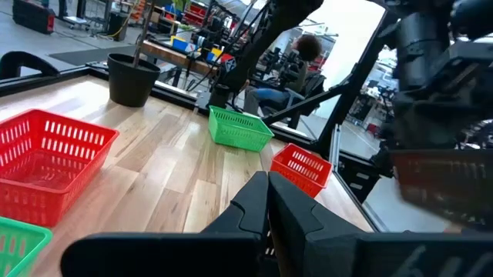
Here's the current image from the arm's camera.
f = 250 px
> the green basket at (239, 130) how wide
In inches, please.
6.2 inches
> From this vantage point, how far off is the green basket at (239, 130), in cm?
60.7 centimeters
